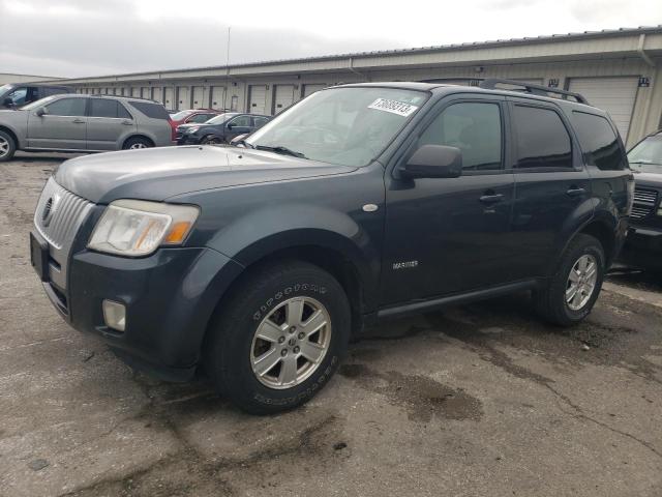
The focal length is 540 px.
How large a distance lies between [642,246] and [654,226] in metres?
0.26

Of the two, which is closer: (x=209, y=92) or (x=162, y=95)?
(x=209, y=92)

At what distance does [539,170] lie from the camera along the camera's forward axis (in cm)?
396

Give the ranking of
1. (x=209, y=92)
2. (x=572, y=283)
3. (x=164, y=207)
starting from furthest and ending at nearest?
1. (x=209, y=92)
2. (x=572, y=283)
3. (x=164, y=207)

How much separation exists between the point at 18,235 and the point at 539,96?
5.59 m

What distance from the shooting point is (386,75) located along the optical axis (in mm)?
21891

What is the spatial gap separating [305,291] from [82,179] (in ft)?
4.22

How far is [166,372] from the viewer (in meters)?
2.52

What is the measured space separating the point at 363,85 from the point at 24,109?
11.3 metres

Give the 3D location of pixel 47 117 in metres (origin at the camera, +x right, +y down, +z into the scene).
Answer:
(-6.48, -2.98, 12.40)

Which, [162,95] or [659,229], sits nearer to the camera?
[659,229]

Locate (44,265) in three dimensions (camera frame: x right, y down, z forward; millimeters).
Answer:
(-1503, 90, 2857)

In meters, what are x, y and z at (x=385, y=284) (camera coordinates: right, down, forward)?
(0.32, 0.21, 3.15)

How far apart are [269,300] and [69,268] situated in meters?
0.95

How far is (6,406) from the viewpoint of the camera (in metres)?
2.72

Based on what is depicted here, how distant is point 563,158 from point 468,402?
7.04 feet

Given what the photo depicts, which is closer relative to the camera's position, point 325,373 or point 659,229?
point 325,373

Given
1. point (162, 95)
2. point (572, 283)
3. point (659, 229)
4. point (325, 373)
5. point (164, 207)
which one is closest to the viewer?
point (164, 207)

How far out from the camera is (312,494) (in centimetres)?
225

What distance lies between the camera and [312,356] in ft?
9.58

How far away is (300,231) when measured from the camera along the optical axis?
2674mm

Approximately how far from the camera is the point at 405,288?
3275 millimetres

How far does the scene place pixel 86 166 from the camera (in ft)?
9.80
